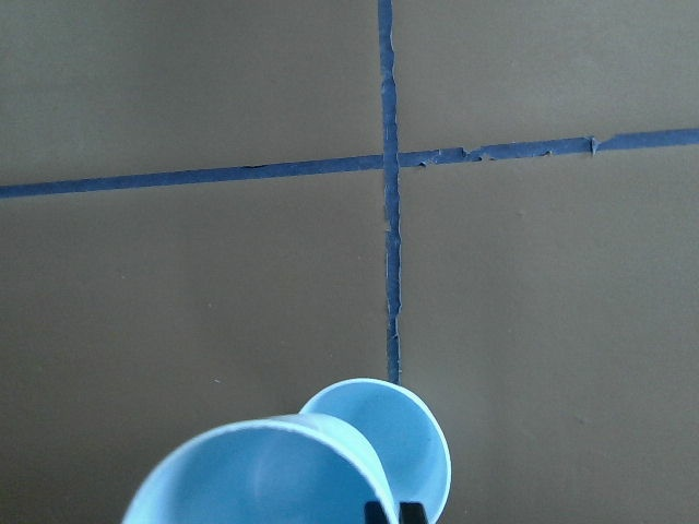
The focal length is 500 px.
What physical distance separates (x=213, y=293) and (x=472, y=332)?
17.6 centimetres

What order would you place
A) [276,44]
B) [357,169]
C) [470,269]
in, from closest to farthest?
[470,269] < [357,169] < [276,44]

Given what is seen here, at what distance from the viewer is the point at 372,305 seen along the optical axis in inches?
12.89

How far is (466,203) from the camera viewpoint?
0.32 metres

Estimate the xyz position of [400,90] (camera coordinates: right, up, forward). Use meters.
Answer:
(0.034, 0.116, 0.343)

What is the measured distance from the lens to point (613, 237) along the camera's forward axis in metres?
0.30

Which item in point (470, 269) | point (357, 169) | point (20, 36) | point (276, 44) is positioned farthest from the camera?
point (20, 36)

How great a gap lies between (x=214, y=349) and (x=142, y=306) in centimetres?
6.5

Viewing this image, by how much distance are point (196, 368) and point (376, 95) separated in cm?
22.4

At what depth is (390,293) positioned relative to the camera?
0.33 meters

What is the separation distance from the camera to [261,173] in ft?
1.17

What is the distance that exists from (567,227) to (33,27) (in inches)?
17.59

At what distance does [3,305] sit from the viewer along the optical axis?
38.6 centimetres

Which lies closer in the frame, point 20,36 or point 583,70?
point 583,70

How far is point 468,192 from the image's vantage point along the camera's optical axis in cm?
32.4

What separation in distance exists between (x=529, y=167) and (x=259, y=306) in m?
0.20

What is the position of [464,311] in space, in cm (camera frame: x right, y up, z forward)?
(7.1, -3.2, 31.5)

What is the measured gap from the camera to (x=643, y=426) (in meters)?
0.29

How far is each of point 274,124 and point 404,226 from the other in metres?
0.12

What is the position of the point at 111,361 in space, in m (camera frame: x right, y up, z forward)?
(-0.170, -0.073, 0.360)

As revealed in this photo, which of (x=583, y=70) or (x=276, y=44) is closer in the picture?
(x=583, y=70)

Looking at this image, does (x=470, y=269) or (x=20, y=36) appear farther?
(x=20, y=36)

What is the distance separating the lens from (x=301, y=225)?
345mm
